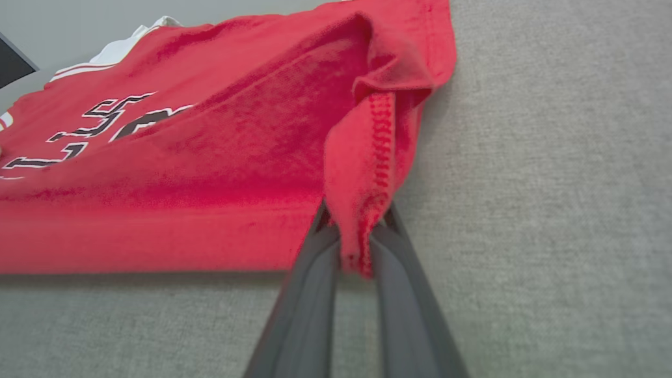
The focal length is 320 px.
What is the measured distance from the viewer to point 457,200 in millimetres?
123

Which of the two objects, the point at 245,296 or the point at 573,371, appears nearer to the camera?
the point at 573,371

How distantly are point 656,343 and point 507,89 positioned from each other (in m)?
0.114

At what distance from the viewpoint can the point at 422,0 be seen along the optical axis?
0.207 meters

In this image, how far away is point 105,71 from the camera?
11.72 inches

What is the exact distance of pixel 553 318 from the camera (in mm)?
94

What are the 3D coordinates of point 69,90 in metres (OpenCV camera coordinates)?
(-0.246, -0.091, 0.297)

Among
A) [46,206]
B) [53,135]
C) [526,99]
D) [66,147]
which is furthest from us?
[53,135]

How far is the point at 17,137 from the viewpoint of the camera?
0.867 feet

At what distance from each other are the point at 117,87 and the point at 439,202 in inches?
11.03

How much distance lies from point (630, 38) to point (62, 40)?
1140mm

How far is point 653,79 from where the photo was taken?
0.409 ft

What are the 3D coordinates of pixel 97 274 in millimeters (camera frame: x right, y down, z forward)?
(-115, 41, 161)

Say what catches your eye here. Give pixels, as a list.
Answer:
- stitched hem [369, 184]

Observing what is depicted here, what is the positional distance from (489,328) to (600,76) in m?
0.129

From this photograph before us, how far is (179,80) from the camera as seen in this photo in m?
0.237

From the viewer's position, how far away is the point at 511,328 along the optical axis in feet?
0.316
